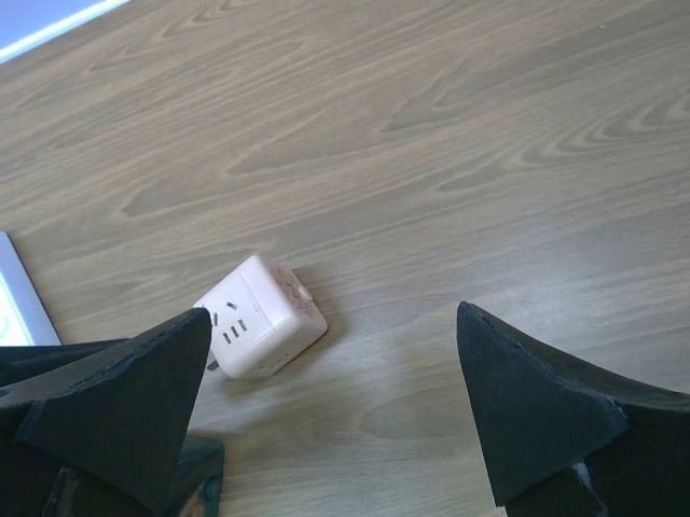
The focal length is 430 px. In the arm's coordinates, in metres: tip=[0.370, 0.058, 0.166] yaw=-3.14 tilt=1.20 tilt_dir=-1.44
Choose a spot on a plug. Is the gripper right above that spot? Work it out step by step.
Plug: pixel (262, 318)
Where the gripper would land: (408, 351)
Offset right in the picture ≈ -0.073 m
Offset up in the picture ≈ 0.017 m
Picture right, in the arm's axes = (cos(yaw), sin(yaw)) = (cos(-3.14), sin(-3.14)) = (-1.000, -0.002)
Picture up, in the arm's axes = (-sin(yaw), cos(yaw)) = (0.002, -1.000)
Move = offset right × picture right + offset up × picture up = -0.073 × (-1.000, -0.002) + 0.017 × (0.002, -1.000) = (0.073, -0.017) m
New position = tip + move = (0.370, 0.058) + (0.073, -0.017) = (0.443, 0.041) m
Distance to move = √(0.073² + (-0.017)²) = 0.075 m
Lined up (within 0.02 m)? 0.075 ≥ 0.02, so no
